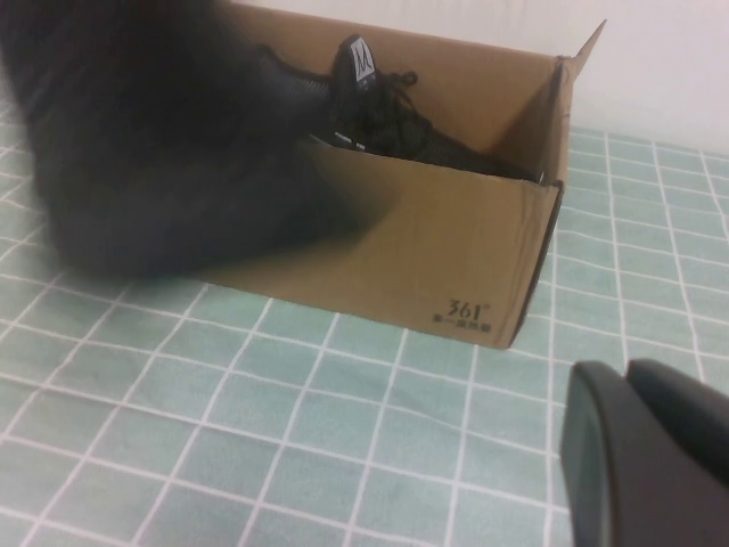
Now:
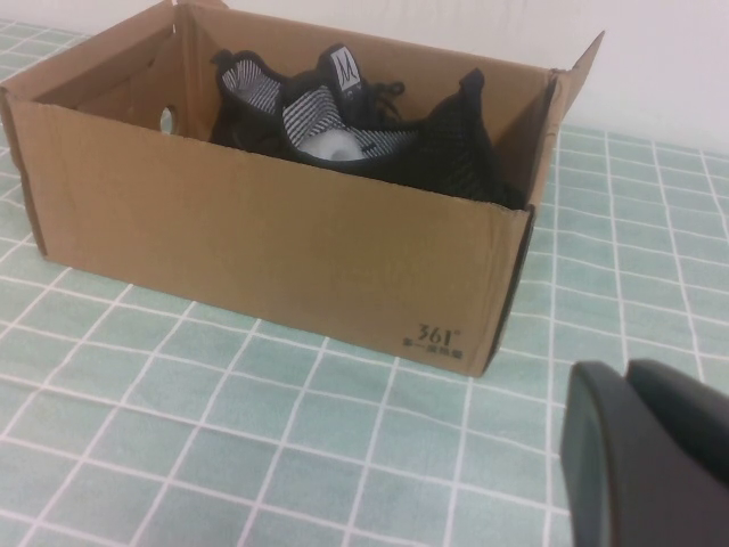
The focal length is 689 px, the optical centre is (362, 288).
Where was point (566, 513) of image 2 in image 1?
[566, 512]
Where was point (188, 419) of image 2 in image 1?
[189, 419]
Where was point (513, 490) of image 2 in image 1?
[513, 489]
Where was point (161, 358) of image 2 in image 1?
[162, 357]
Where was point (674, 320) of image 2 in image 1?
[674, 320]
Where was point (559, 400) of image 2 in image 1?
[560, 400]
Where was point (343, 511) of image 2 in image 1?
[344, 510]
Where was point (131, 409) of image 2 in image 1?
[133, 408]
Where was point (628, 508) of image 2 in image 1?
on the gripper
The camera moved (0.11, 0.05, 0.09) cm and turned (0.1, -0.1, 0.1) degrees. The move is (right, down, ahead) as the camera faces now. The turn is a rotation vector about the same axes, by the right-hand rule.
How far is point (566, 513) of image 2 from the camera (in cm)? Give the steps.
In image 1: (566, 512)
Lens distortion: small
Without the rotation = (566, 512) rotated by (-0.1, 0.1, -0.1) degrees = (568, 513)
Shift in x = 568 − 566 = 2 px, too small to triangulate
Estimated depth ≈ 33.8 cm
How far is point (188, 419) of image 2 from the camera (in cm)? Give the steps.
In image 1: (189, 419)
Lens distortion: small
Without the rotation = (189, 419) rotated by (-0.1, 0.1, -0.1) degrees = (190, 420)
Shift in x = 190 − 188 = 2 px, too small to triangulate
Estimated depth ≈ 37.0 cm
